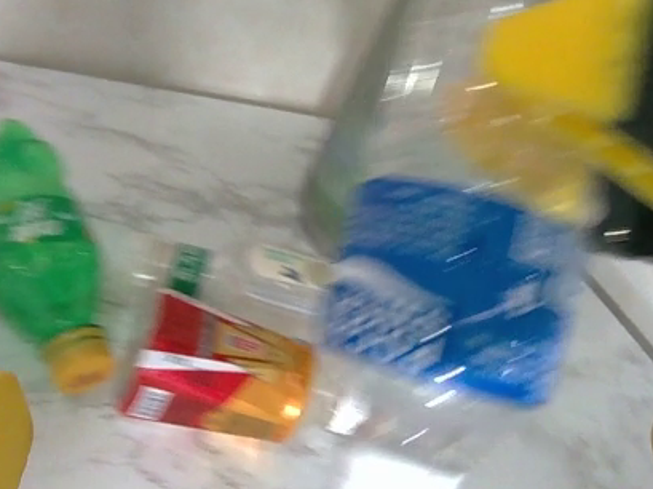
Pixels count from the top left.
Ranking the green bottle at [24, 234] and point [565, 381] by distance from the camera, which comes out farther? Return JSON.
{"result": "point [565, 381]"}

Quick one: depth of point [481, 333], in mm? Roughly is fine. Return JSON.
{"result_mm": 151}

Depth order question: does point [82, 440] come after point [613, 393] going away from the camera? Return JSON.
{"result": false}

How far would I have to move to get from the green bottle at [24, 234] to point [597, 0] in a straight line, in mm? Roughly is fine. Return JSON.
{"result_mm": 275}

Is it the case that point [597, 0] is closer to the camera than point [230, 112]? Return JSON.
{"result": true}

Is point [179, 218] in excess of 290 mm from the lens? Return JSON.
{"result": true}

